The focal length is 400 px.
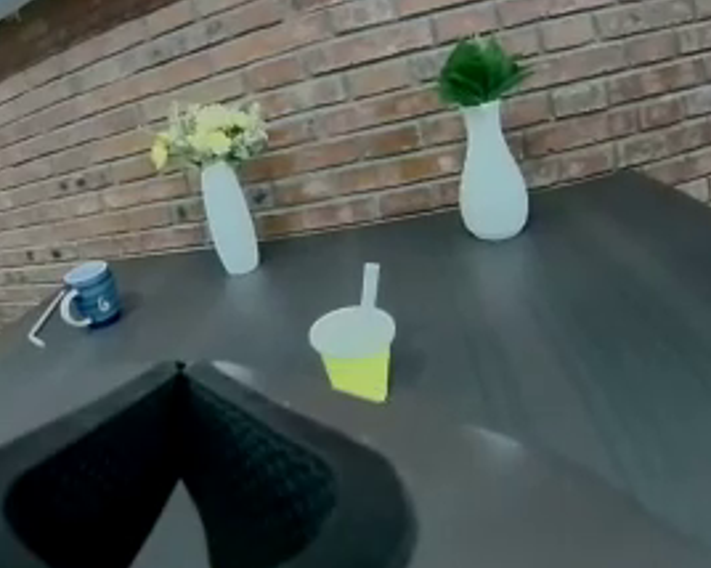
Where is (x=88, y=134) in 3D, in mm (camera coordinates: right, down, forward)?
(-596, -329, 728)

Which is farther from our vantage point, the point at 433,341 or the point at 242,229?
the point at 242,229

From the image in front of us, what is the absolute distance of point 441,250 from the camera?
68.1 centimetres

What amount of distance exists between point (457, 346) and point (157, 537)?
0.34m

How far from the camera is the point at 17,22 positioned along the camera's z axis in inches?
22.65

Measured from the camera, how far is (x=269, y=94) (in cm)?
70.6

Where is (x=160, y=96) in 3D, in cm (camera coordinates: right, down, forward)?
(-38.6, -38.4, 69.7)

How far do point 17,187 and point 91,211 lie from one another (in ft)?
0.87

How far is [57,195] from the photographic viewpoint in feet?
2.62

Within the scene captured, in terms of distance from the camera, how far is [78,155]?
0.75 meters

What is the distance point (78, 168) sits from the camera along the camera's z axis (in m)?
0.77

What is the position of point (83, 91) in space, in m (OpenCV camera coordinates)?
(-0.591, -0.422, 0.678)

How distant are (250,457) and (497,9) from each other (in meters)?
0.81

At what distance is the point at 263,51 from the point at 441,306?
543mm

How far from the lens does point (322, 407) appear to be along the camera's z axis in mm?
95

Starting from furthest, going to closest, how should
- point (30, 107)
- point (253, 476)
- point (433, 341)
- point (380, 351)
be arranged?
point (30, 107), point (433, 341), point (380, 351), point (253, 476)

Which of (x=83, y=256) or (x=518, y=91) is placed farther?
(x=83, y=256)

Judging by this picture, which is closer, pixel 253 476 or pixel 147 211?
pixel 253 476

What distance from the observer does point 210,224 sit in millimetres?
677

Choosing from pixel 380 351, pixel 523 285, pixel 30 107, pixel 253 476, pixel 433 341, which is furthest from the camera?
pixel 30 107

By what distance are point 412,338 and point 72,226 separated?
860 millimetres

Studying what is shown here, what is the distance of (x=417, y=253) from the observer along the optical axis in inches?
27.03

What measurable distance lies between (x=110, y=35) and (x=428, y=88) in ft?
2.21
